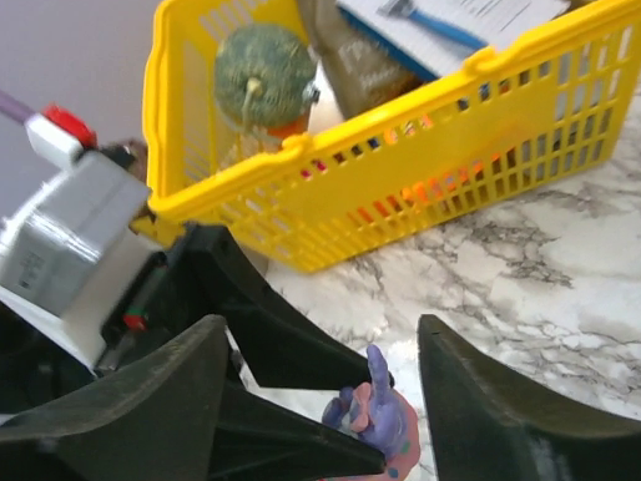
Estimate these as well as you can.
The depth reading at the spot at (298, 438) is 0.20 m.
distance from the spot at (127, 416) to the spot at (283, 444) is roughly 0.14 m
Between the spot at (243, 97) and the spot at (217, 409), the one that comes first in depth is the spot at (217, 409).
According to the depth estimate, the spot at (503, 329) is 0.49 m from the camera.
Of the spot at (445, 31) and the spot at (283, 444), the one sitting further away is the spot at (445, 31).
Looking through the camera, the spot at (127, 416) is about 0.08 m away.
